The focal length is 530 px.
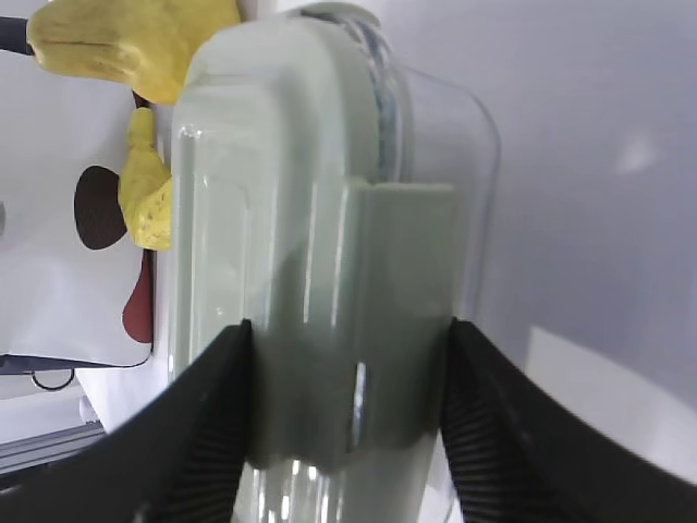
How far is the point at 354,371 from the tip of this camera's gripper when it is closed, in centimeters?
2.4

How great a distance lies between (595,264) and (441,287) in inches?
1.81

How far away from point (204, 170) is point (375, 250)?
58 mm

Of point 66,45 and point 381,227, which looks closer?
point 381,227

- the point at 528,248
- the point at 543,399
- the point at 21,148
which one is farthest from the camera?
the point at 21,148

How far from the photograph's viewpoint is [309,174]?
0.096 meters

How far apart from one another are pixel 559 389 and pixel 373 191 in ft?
0.265

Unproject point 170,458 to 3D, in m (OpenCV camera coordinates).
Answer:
(-0.023, 0.028, 0.069)

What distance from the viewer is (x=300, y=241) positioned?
0.324 feet

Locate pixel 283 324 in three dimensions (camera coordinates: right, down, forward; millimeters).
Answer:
(-13, 16, 102)

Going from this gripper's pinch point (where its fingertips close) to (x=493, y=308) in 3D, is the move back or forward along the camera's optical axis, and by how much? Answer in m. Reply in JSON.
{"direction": "forward", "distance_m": 0.029}

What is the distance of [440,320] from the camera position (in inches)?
4.11

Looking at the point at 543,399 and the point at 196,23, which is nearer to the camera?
the point at 543,399

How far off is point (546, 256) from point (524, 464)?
3.02 inches

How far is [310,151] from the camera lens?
0.096m

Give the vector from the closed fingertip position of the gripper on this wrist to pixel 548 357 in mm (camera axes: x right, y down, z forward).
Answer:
(52, 4, 16)

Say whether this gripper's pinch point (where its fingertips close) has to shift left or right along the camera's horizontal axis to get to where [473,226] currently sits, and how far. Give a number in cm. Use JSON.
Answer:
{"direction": "right", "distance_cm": 3.5}

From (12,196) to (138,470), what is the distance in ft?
1.009

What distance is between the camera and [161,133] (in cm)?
35.4

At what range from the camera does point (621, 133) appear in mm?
119

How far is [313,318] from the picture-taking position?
98 millimetres

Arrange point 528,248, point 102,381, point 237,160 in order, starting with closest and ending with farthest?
point 237,160 < point 528,248 < point 102,381

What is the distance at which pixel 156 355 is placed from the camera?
402mm

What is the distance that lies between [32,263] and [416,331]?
1.005 ft

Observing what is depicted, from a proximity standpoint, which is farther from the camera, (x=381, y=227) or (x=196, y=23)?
(x=196, y=23)

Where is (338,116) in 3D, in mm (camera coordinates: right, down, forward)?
(-2, -22, 93)

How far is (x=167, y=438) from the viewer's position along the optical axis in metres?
0.073
